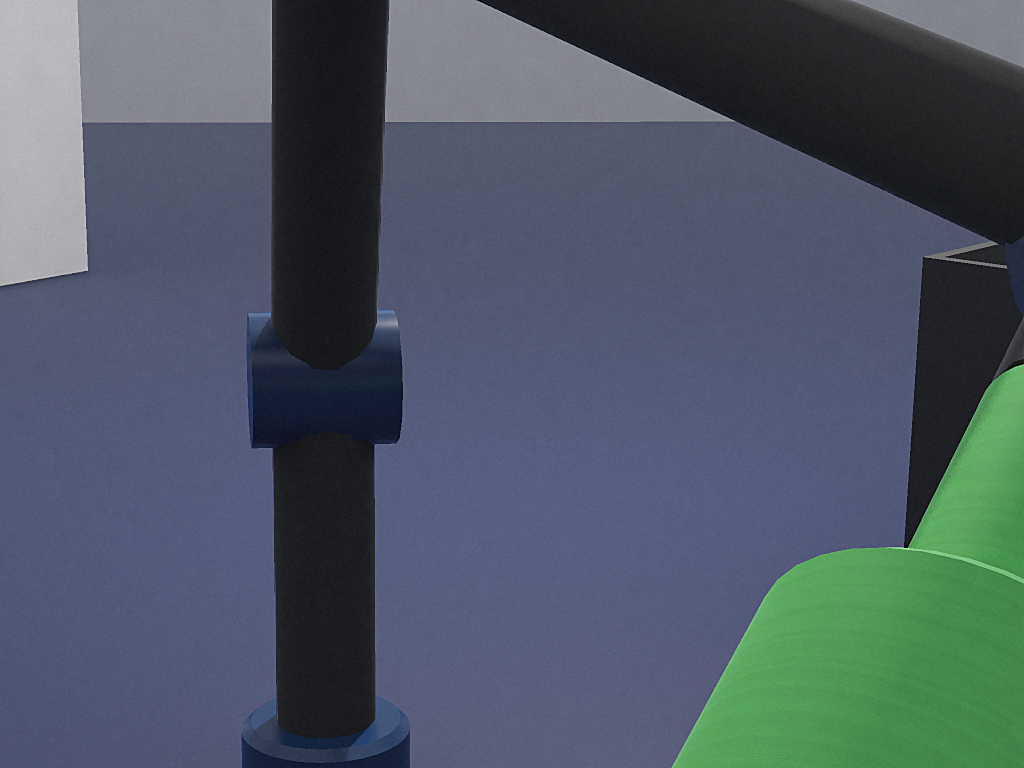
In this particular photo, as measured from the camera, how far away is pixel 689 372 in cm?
158.2

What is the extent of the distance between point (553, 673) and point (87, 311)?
0.981 metres

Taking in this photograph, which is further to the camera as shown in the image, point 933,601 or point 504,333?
point 504,333

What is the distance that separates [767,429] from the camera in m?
1.404

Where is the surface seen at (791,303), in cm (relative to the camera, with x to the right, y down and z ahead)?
(27.9, -8.0, 188.3)

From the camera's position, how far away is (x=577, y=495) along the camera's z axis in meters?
1.233

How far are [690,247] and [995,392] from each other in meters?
1.831

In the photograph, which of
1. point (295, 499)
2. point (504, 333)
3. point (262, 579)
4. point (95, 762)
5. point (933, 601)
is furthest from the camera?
point (504, 333)

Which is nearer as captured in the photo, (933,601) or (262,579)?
(933,601)

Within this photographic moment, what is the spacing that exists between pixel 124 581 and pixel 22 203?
3.081ft

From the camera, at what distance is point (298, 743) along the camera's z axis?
0.769 m

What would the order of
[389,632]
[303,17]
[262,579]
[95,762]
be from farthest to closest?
[262,579], [389,632], [95,762], [303,17]

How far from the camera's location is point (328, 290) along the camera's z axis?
0.715 meters

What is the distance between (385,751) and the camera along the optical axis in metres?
0.773

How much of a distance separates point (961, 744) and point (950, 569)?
0.035 m

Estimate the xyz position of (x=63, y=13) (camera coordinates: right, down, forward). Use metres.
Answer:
(-0.455, -0.376, 1.914)

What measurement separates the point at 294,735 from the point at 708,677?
0.245 metres

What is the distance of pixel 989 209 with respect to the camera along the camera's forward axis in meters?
0.451

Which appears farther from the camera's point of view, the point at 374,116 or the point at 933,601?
the point at 374,116

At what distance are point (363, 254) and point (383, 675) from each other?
11.46 inches

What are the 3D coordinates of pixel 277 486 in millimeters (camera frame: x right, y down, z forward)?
(-94, 41, 760)

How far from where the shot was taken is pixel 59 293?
1.881m

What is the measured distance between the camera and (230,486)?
1242 mm
